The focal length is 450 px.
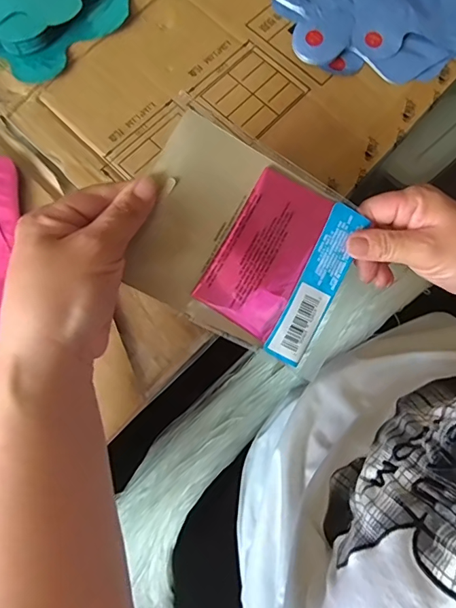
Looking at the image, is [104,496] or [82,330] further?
[104,496]

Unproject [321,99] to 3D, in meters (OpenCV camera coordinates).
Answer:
(0.080, -0.174, 0.348)

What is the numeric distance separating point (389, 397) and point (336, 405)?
0.046 meters

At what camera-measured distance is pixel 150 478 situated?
488 mm

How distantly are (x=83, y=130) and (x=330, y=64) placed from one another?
21.4 centimetres

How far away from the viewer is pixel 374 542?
0.224 meters

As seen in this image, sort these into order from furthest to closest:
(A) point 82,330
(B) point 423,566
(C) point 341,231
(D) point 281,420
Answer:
1. (D) point 281,420
2. (C) point 341,231
3. (A) point 82,330
4. (B) point 423,566

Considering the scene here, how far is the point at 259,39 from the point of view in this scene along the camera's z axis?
359 millimetres

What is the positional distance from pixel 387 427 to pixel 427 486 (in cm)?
6.4

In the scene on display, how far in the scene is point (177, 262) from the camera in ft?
0.922

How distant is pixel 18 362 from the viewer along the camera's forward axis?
0.227 meters

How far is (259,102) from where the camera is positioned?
0.349 m

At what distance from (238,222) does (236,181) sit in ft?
0.087

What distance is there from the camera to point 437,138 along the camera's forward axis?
2.465 ft

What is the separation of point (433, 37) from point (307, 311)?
0.271 metres

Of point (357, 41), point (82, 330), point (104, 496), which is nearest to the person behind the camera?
point (82, 330)

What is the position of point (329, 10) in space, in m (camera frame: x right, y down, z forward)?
(0.089, -0.257, 0.346)

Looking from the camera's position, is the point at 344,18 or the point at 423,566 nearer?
the point at 423,566

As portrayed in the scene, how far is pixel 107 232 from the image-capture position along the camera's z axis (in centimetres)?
24.2

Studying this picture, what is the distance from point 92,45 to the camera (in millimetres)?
362

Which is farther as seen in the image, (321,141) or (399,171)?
(399,171)

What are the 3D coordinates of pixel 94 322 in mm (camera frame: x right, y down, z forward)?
(-67, 7, 241)

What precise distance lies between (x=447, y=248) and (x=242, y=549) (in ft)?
1.006
